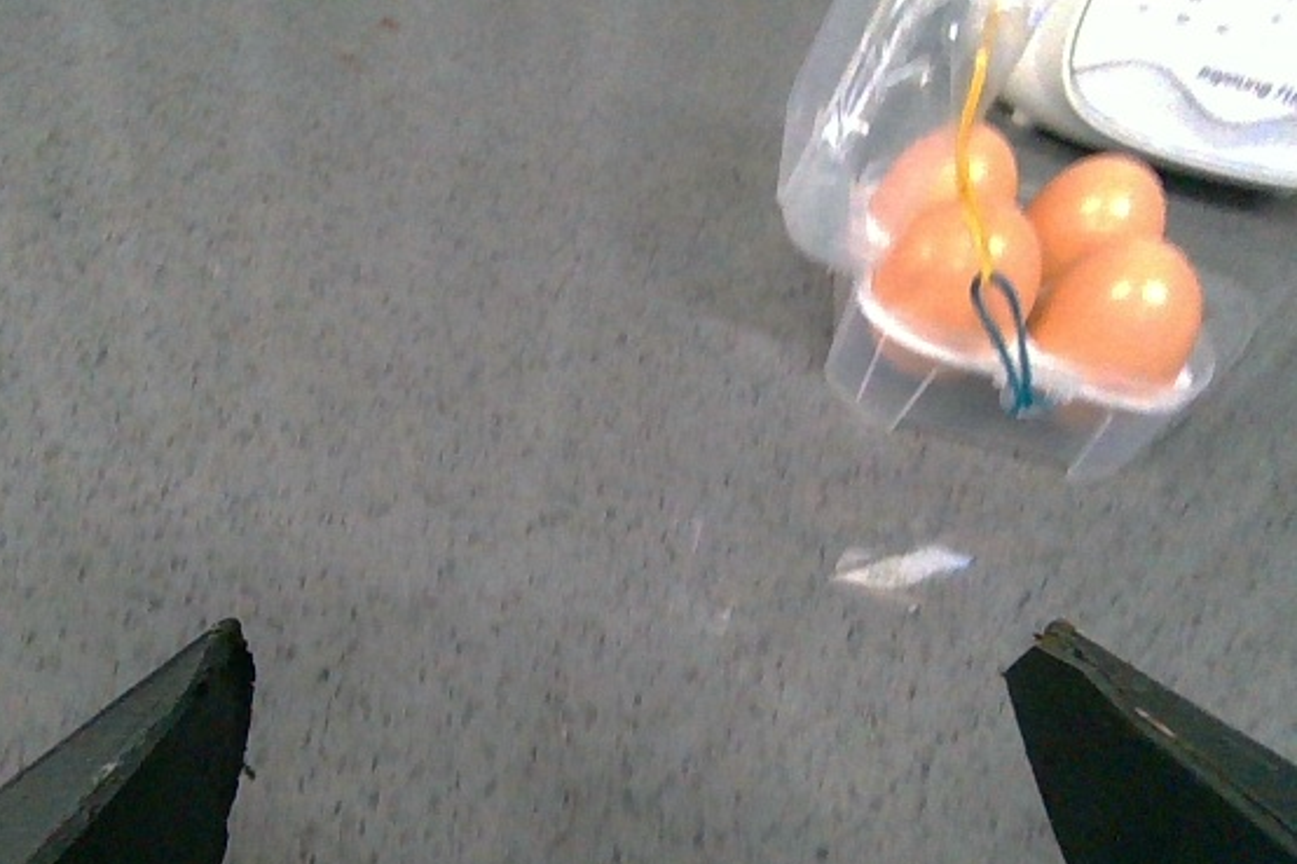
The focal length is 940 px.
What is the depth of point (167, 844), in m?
0.08
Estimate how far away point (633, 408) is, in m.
0.26
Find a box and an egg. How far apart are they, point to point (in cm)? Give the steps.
Box: at (923, 382), depth ≈ 26.0 cm
Egg: at (1122, 307), depth ≈ 24.4 cm
Gap across the image ≈ 5.0 cm
Depth gap = 26.0 - 24.4 = 1.6 cm
Straight-line distance = √(gap across the image² + depth gap²) = √(5.0² + 1.6²) = 5.2 cm
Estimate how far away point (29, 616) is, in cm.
19.2
